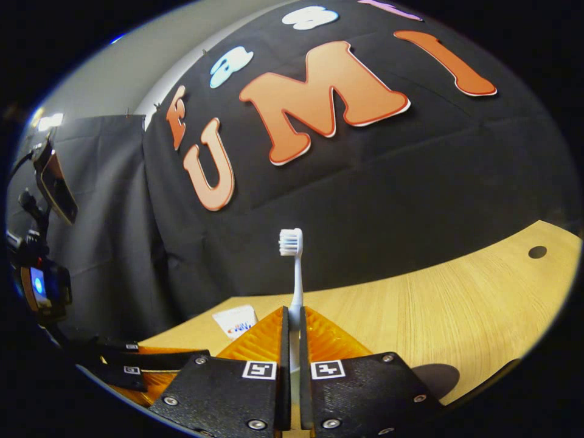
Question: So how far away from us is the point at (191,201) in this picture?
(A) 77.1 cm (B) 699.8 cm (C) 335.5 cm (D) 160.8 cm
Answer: A

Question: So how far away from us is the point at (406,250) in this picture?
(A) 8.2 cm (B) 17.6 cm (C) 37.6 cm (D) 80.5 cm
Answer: C

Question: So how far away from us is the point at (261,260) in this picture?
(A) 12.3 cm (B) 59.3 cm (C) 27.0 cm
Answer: B

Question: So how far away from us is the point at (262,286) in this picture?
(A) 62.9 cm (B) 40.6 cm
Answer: A

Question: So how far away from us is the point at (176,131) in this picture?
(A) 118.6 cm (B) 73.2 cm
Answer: B

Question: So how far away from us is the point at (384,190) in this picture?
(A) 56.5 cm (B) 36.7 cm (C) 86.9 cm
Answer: B

